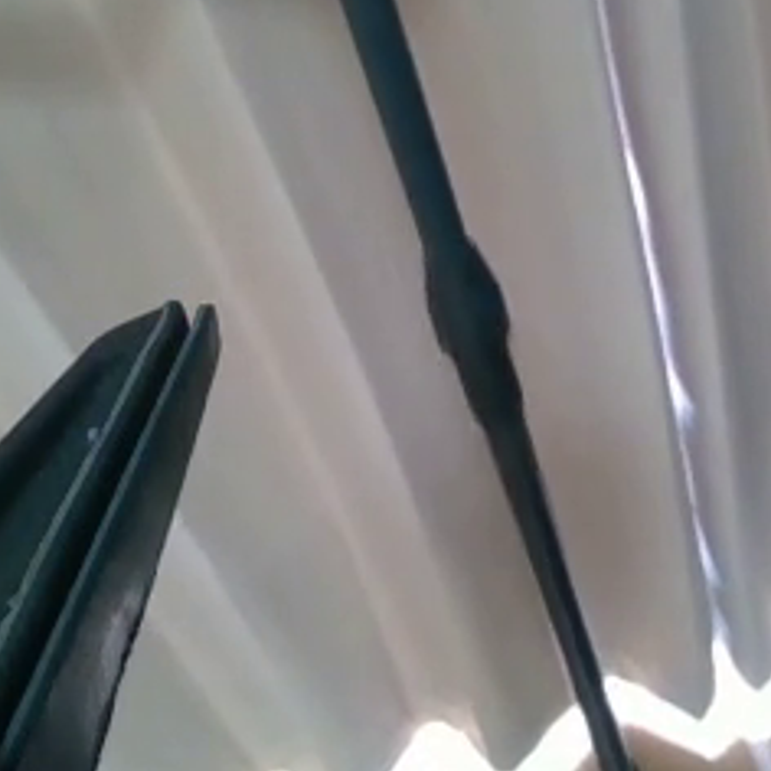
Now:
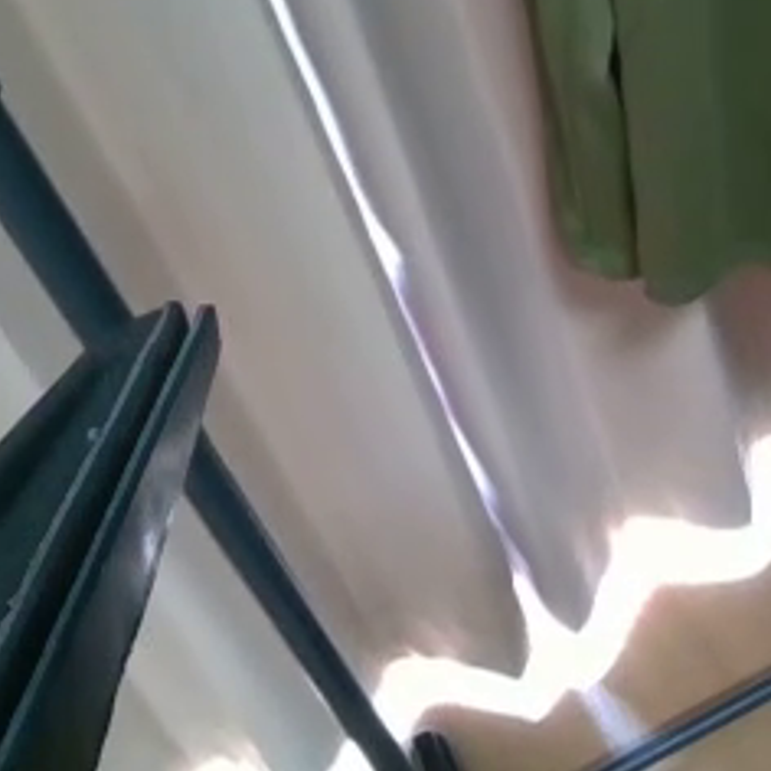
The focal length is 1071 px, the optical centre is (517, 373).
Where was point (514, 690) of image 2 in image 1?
[694, 729]
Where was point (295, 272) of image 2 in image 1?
[612, 410]
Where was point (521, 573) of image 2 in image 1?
[720, 634]
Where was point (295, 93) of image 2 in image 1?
[648, 290]
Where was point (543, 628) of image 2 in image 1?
[729, 681]
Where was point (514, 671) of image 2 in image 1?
[697, 712]
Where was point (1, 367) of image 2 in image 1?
[385, 456]
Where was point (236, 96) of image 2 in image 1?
[604, 290]
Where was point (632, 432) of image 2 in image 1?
out of view
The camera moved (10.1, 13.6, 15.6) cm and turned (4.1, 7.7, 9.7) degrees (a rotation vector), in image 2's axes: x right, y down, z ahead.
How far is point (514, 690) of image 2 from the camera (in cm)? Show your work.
Match in image 1: (694, 729)
Lens distortion: small
Corrected for the turn = (694, 729) rotated by (-4.1, -7.7, -9.7) degrees = (616, 786)
Shift in x = 616 - 514 = 102 px
Pixels from centre = 616 - 517 = 99 px
Depth = (focal length · move right - pixels from centre · move ahead) / shift = (1071 · 10.1 - 99 · 15.6) / 102 = (10817.1 - 1544.4) / 102 = 9272.7 / 102 = 90.9 cm
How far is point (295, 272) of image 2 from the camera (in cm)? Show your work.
Match in image 1: (612, 410)
Lens distortion: small
Corrected for the turn = (612, 410) rotated by (-4.1, -7.7, -9.7) degrees = (480, 482)
Shift in y = 482 - 272 = 210 px
Pixels from centre = 482 - 373 = 109 px
Depth = (focal length · move down - pixels from centre · move ahead) / shift = (1071 · 13.6 - 109 · 15.6) / 210 = (14565.6 - 1700.4) / 210 = 12865.2 / 210 = 61.3 cm
